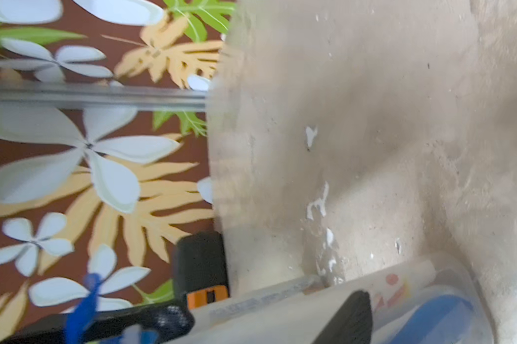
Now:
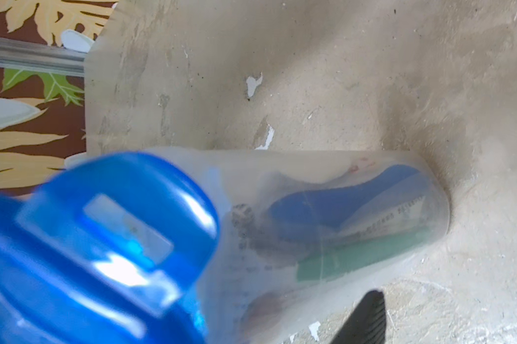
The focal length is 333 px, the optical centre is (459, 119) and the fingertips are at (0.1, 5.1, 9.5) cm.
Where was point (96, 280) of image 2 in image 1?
out of view
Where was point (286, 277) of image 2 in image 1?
out of view
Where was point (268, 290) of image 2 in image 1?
out of view
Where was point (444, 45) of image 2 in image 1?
[484, 111]
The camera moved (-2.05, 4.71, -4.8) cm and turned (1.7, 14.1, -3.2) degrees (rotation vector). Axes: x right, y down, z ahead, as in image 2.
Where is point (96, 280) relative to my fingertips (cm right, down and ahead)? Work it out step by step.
Same point in image 1: out of view, so can't triangulate
Estimated depth: about 8.6 cm
Right of the camera: about -9.4 cm
Down from the camera: about 3.9 cm
From the fingertips = (right, down, depth) - fingertips = (-9.4, 3.9, 8.6) - (0.1, 5.1, 9.5) = (-9.5, -1.2, -0.9) cm
Would the fingertips close on that exact spot? no
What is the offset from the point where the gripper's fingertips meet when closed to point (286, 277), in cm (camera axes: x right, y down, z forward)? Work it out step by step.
Same point in image 1: out of view, so can't triangulate
Estimated depth: about 11.5 cm
Right of the camera: about -6.0 cm
Down from the camera: about 5.1 cm
From the fingertips = (right, down, depth) - fingertips = (-6.0, 5.1, 11.5) - (0.1, 5.1, 9.5) = (-6.1, 0.0, 2.0) cm
Would the fingertips close on that exact spot? no
